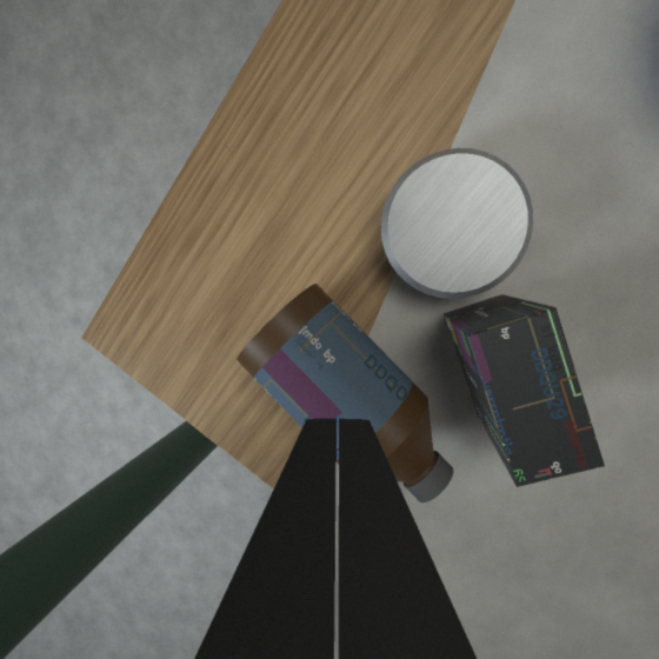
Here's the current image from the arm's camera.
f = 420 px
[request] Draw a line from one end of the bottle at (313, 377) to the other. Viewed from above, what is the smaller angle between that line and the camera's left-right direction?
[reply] About 45°.
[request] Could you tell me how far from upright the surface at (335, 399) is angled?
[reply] About 85°.
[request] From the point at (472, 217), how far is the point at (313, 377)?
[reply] About 0.126 metres.
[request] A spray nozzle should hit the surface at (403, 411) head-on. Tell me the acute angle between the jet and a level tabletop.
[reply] About 47°.
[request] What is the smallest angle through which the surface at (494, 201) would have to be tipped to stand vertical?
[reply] About 90°.
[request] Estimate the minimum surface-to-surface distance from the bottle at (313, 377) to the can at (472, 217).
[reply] About 0.039 metres.
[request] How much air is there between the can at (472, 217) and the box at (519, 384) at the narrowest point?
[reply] About 0.008 metres.
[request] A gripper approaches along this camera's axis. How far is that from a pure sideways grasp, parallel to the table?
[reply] About 78°.
